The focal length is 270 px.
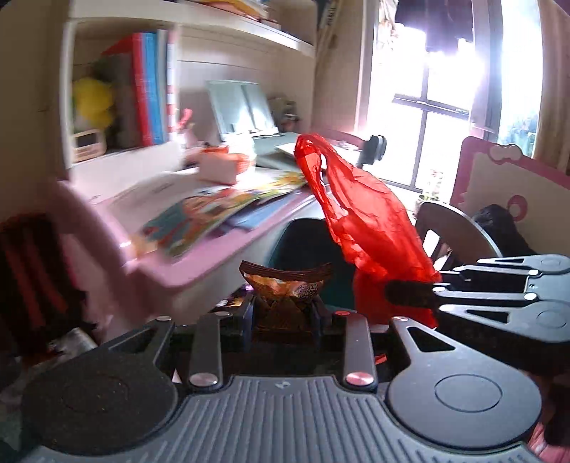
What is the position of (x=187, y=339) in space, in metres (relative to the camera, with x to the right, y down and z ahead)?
(-0.034, 0.037, 0.087)

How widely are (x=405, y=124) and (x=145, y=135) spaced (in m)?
2.76

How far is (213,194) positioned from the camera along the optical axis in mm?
445

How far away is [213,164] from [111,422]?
0.51m

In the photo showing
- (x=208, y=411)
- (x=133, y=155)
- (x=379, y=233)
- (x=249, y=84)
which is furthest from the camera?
(x=249, y=84)

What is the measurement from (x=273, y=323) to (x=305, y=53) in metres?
1.29

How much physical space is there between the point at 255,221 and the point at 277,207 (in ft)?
0.24

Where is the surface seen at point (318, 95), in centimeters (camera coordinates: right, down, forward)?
(19.0, -73.7, 123.6)

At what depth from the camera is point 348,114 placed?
1.24 metres

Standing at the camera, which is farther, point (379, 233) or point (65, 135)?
point (65, 135)

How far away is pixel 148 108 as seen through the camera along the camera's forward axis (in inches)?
20.26

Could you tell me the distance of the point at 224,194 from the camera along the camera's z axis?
45.2cm

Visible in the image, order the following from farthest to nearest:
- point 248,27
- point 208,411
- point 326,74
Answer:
point 326,74 → point 248,27 → point 208,411

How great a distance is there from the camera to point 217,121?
79.6 centimetres

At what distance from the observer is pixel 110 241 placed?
285mm

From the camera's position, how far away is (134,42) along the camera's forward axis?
0.40m

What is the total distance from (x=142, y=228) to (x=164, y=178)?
18.2cm

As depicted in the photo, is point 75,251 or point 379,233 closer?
point 379,233

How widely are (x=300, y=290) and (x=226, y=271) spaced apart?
0.27m

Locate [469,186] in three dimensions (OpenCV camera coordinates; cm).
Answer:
(82.0, -22.5, 94.1)

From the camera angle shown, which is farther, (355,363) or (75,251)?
(75,251)

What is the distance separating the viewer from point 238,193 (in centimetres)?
45.7

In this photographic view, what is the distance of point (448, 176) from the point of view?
2.46 m
